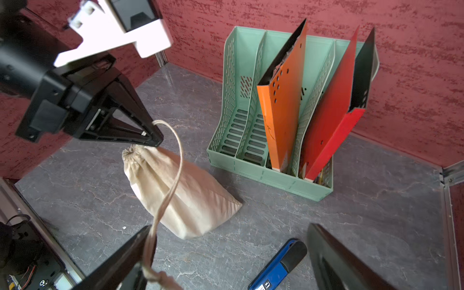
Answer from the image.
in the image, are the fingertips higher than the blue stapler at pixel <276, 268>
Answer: yes
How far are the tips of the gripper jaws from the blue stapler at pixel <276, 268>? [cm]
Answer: 32.9
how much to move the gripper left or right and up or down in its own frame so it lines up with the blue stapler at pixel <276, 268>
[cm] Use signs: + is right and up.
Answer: (9.8, -28.5)
